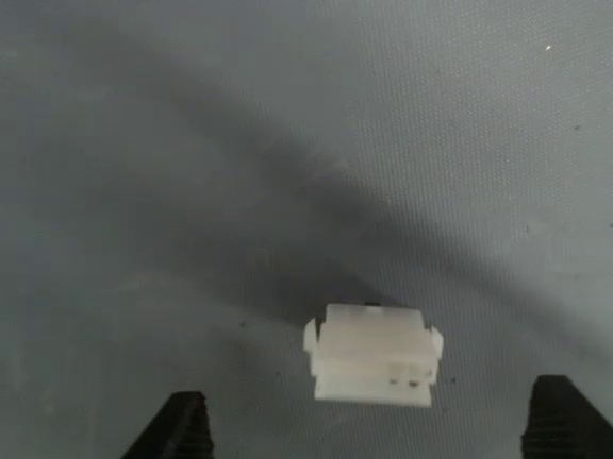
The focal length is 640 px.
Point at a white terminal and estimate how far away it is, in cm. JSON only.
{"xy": [374, 356], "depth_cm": 12.9}
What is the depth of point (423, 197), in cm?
14.1
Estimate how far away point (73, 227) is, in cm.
14.6
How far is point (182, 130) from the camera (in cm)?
13.8
